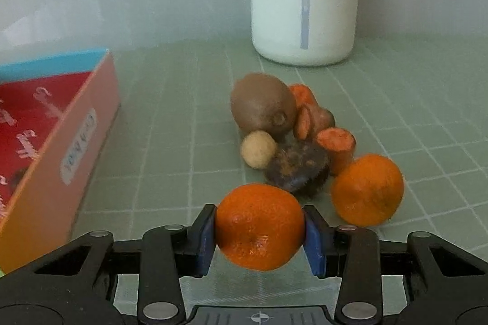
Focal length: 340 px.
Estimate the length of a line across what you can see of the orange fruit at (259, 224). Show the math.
Actual span ≈ 3.4 cm
Edge pixels: (259, 184), (259, 270)
Span in the image = 270 - 184 = 86 px
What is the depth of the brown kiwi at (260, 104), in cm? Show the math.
Actual span ≈ 5.0 cm
Edge pixels: (230, 98), (296, 112)
Span in the image = √((296 - 230)² + (112 - 98)²) = 67 px
Distance from the camera = focal length · actual span / span in the image = 340 · 5.0 / 67 = 25.4 cm
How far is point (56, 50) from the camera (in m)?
0.456
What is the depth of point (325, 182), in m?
0.203
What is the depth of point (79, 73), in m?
0.298
